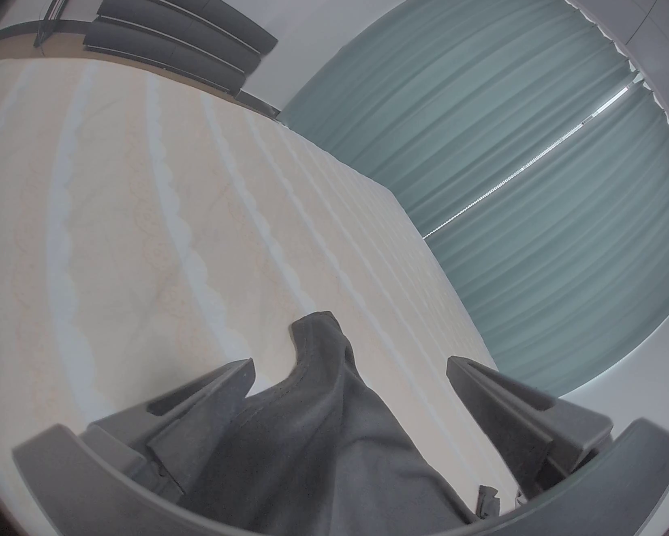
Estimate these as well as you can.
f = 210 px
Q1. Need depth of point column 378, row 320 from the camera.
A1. 9.9 inches

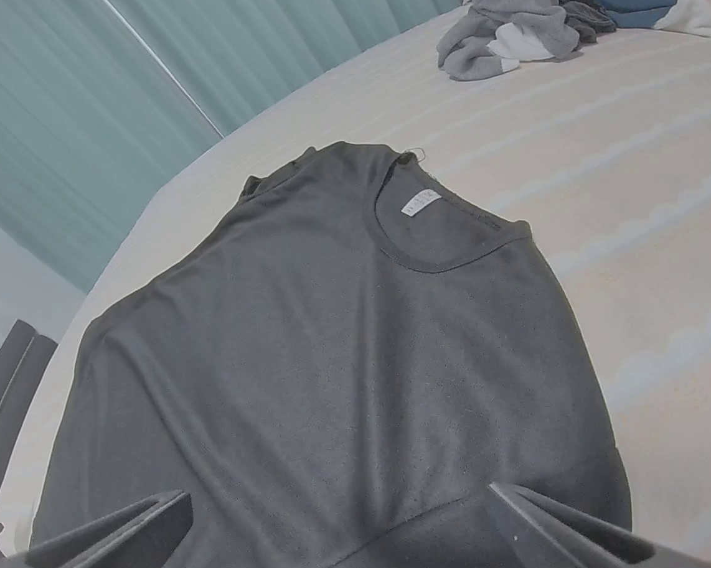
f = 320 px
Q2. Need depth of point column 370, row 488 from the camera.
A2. 5.3 inches

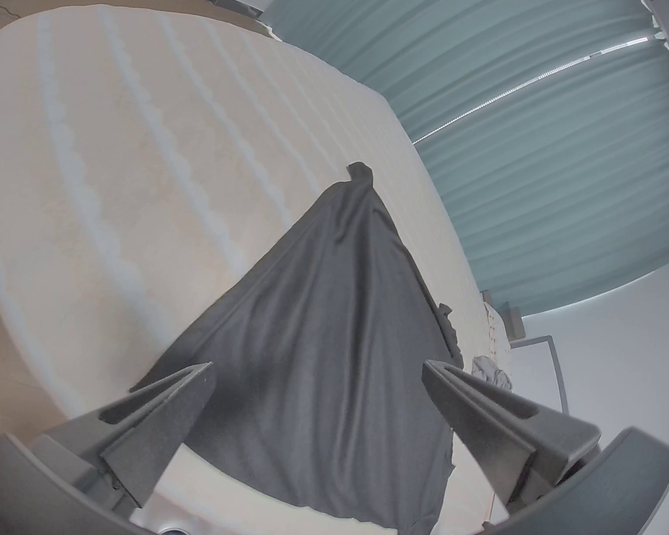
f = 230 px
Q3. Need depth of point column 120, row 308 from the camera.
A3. 3.9 inches

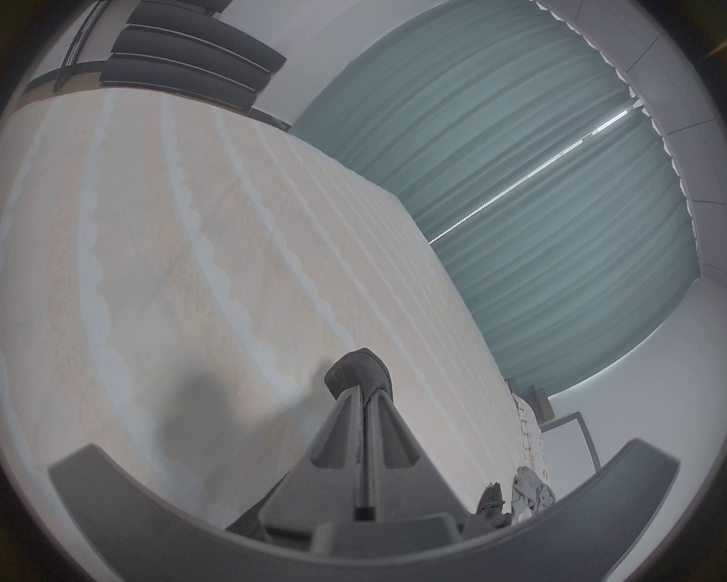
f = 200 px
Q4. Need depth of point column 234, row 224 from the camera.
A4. 5.7 inches

